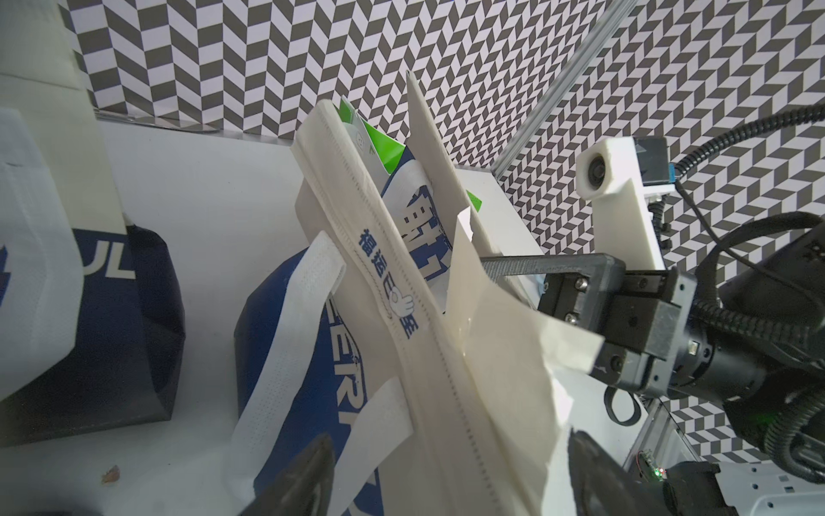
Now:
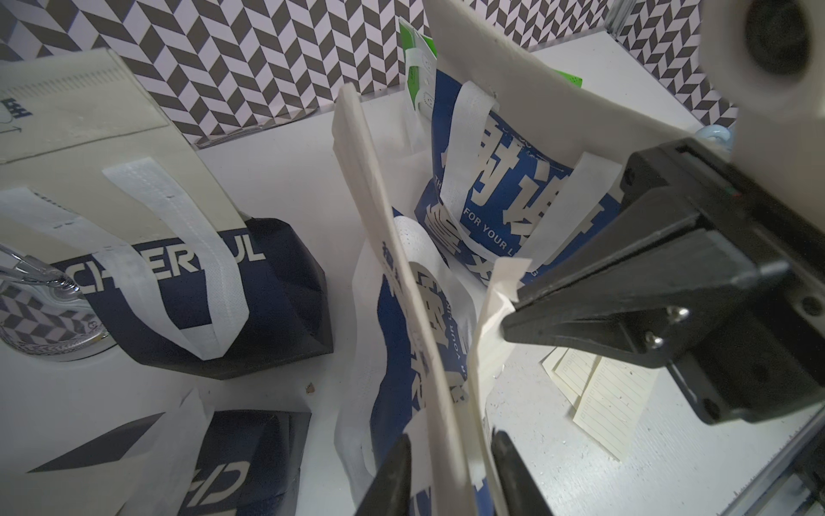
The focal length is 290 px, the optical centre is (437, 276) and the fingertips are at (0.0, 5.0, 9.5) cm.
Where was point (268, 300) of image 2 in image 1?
[108, 334]
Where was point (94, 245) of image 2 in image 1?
out of view
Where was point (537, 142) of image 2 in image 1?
[449, 235]
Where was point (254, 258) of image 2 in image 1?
[115, 274]
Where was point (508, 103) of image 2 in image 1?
[437, 195]
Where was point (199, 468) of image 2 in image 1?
out of view
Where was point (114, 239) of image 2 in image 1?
out of view
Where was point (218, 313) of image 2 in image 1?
[10, 342]
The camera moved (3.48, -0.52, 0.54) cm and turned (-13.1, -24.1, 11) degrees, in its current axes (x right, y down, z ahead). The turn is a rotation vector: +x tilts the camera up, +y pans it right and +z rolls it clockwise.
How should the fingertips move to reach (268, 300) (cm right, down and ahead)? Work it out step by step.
In image 1: (108, 334)
Lens distortion: small
Corrected for the turn = (108, 334) rotated by (13.1, 24.1, -11) degrees = (315, 294)
Shift in x = 315 - 268 = 47 px
Pixels from centre = 315 - 437 = -122 px
Depth = (focal length * move right - pixels from centre * move ahead) / shift = (290 * 3.48 - (-122) * 0.54) / 47 = (1009.2 - (-65.88)) / 47 = 1075.08 / 47 = 22.9 cm
Right of the camera = (x - centre x) * depth / focal length = (268 - 437) * 22.9 / 290 = -13.3 cm
Down from the camera = (y - centre y) * depth / focal length = (300 - 276) * 22.9 / 290 = 1.9 cm
From the fingertips = (right, down, depth) - fingertips = (-13.3, 1.9, 22.9) - (0.0, 5.0, 9.5) = (-13.3, -3.1, 13.4) cm
Is that point where the fingertips would close? no
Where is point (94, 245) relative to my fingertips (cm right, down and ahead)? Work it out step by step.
In image 1: out of view, so can't triangulate
Estimated depth ~ 17.7 cm
Right of the camera ~ -21.1 cm
Down from the camera ~ -1.9 cm
From the fingertips = (right, down, depth) - fingertips = (-21.1, -1.9, 17.7) - (0.0, 5.0, 9.5) = (-21.1, -6.9, 8.2) cm
Is that point where the fingertips would close? no
